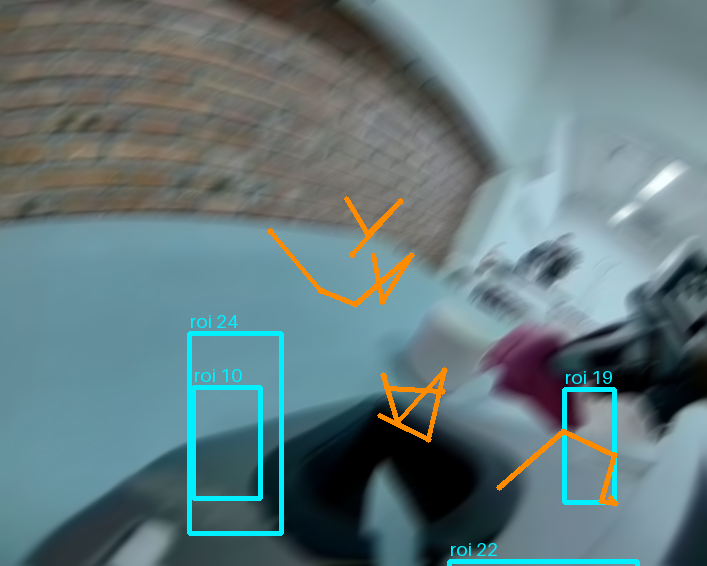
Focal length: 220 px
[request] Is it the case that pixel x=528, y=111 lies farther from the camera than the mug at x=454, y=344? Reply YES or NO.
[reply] YES
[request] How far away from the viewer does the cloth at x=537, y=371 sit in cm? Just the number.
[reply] 19
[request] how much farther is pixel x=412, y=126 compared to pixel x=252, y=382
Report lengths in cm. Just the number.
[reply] 56
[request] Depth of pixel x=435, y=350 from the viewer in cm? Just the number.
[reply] 23
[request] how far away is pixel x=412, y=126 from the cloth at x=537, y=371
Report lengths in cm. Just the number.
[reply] 91
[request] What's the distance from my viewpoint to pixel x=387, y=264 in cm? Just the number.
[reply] 63
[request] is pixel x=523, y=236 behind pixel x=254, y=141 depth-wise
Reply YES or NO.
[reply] YES
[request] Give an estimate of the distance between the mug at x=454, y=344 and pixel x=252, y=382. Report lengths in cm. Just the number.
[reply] 20
